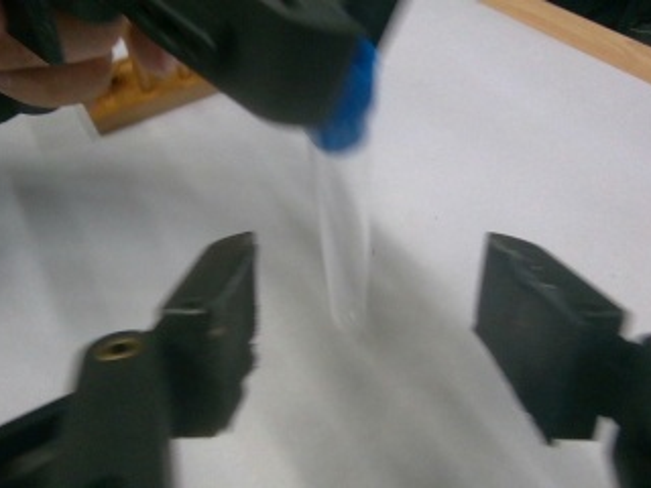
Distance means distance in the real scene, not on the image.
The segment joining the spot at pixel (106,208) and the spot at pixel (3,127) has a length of 13.4 centimeters.
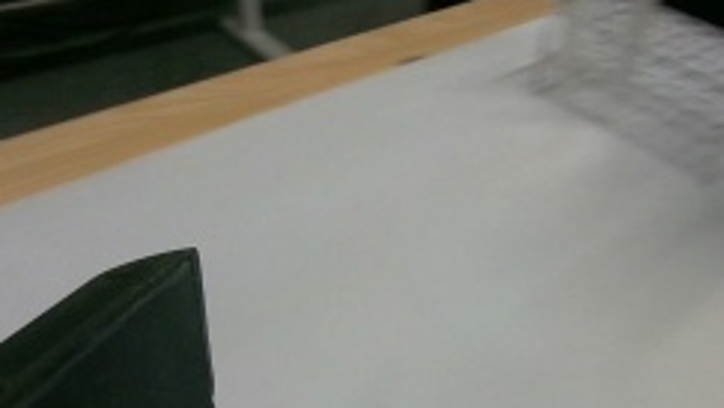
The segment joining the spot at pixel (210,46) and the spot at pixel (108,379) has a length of 195.8 centimeters.
